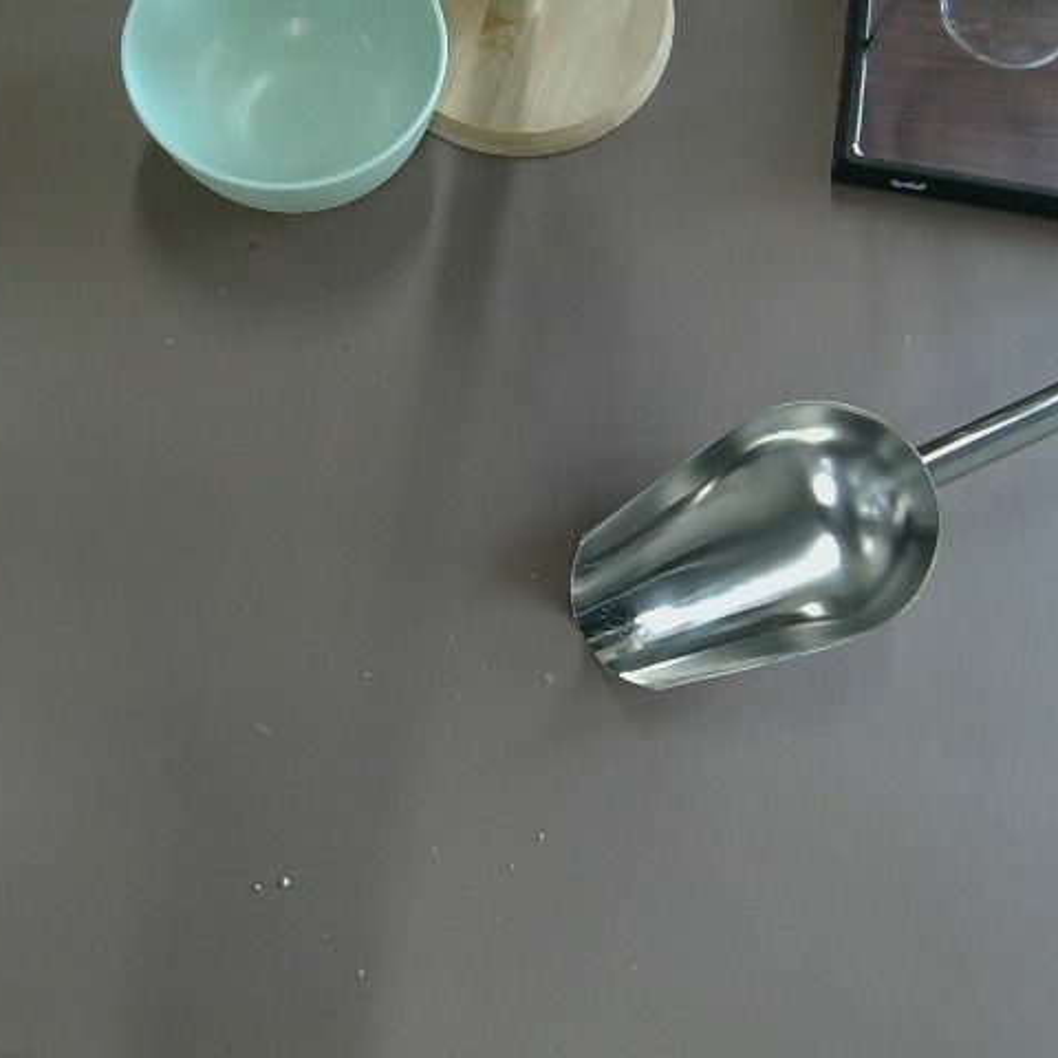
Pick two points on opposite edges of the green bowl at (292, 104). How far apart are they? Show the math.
Actual size ≈ 12.3 cm
Edge pixels: (135, 105), (433, 105)
Apparent size = 433 − 135 = 298 px
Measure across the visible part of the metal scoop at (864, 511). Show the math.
Actual size ≈ 8.8 cm
Edge pixels: (811, 405), (910, 602)
Apparent size = √((910 − 811)² + (602 − 405)²) = 220 px
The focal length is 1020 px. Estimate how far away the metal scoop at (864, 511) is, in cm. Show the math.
Distance from the camera = focal length × actual size ÷ apparent size = 1020 × 8.8 ÷ 220 = 40.8 cm
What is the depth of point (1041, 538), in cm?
44.9
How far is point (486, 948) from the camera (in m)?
0.402
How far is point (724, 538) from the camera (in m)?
0.418
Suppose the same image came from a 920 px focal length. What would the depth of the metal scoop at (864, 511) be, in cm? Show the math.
Distance from the camera = focal length × actual size ÷ apparent size = 920 × 8.8 ÷ 220 = 36.8 cm
